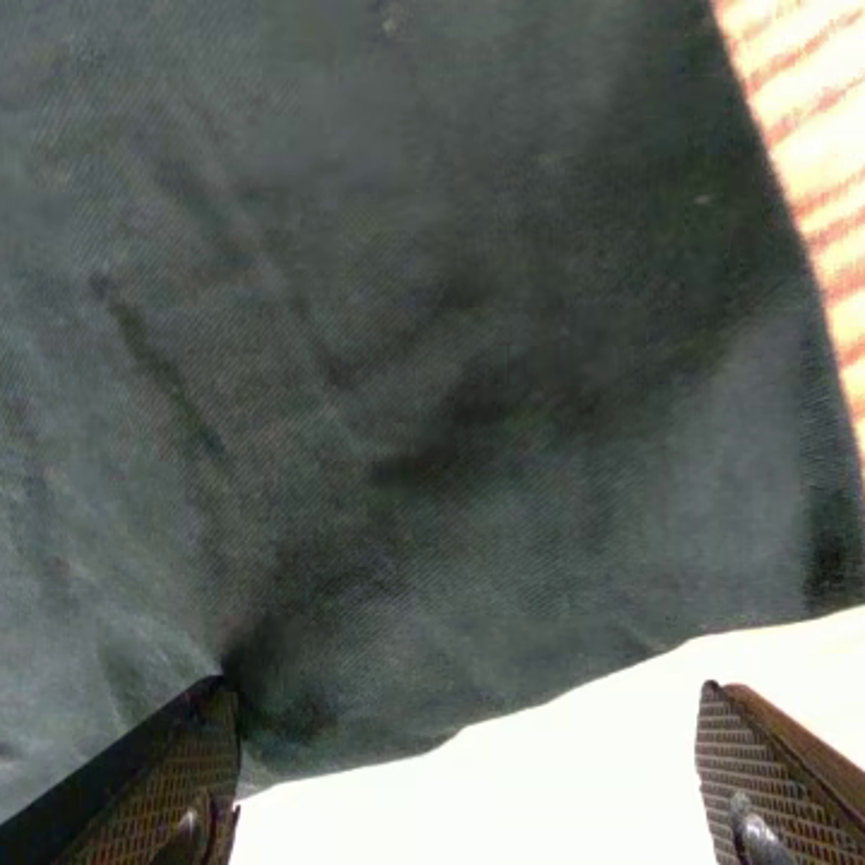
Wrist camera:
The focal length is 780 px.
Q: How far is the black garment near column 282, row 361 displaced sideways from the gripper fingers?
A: left: 0.024 metres
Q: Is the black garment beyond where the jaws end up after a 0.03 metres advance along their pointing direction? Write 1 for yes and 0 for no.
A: 0
